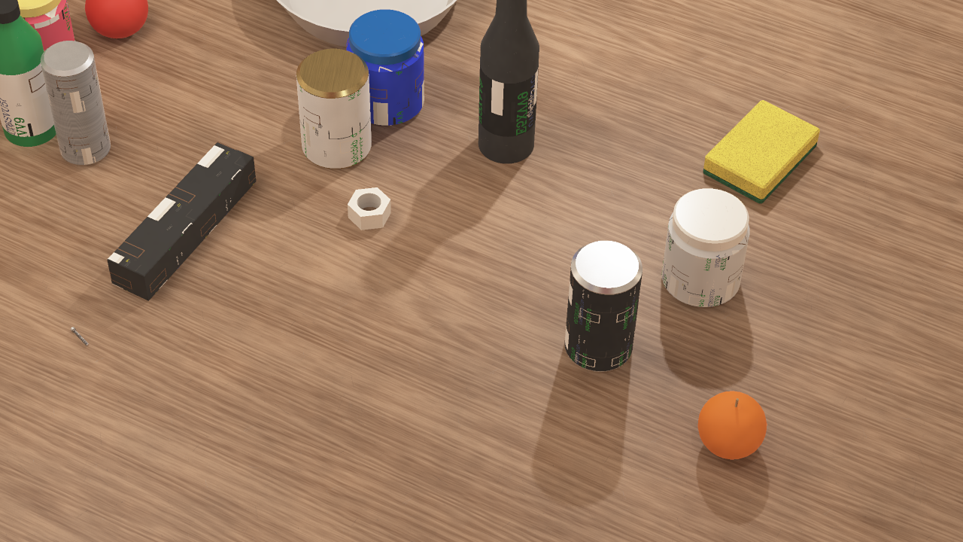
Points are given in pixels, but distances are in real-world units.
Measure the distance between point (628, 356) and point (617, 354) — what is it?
0.92 inches

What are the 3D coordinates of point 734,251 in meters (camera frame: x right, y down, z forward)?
(0.243, -0.018, 1.740)

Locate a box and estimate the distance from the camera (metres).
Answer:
(181, 221), 1.809 metres

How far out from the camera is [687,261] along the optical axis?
1.75 meters

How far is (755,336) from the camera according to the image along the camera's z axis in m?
1.77

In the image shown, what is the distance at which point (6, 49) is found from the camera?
183.4 cm

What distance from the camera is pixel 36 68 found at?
1.86 meters

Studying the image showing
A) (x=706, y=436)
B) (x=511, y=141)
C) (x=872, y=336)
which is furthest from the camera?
(x=511, y=141)

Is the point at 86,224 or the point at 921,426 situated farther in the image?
the point at 86,224

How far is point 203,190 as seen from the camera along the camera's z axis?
6.029 feet

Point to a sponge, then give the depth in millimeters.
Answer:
(760, 151), 1906 millimeters

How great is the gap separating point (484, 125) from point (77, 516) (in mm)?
590

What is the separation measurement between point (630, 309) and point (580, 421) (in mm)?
116

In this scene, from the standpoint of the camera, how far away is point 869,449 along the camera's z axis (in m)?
1.69

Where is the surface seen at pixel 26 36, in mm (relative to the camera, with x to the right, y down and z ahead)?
(-461, -238, 1840)

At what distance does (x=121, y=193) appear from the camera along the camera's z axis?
1.89 meters

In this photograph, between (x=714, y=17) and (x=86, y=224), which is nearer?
(x=86, y=224)

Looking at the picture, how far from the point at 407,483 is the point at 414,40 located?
49.9 centimetres

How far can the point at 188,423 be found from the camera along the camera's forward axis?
5.550ft
